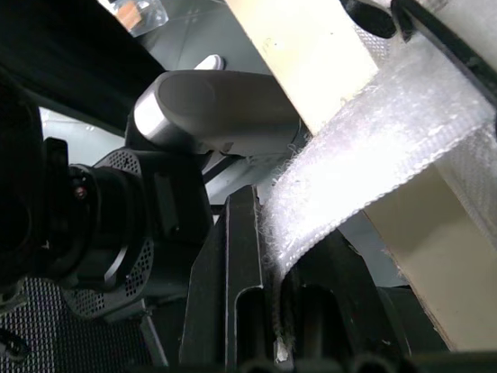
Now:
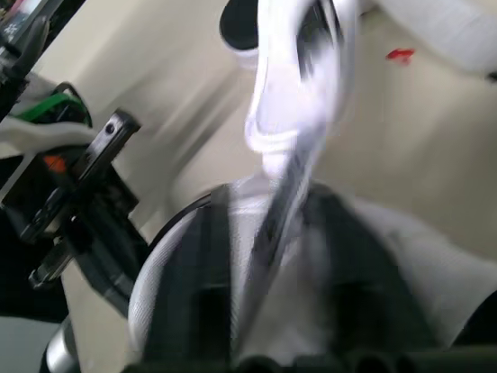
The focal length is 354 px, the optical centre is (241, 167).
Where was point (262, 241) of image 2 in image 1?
moved
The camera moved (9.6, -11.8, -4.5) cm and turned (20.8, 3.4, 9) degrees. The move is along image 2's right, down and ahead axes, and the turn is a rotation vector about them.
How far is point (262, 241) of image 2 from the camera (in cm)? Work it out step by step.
Same point in image 1: it moved, so can't triangulate
Depth by eye: about 8.3 cm
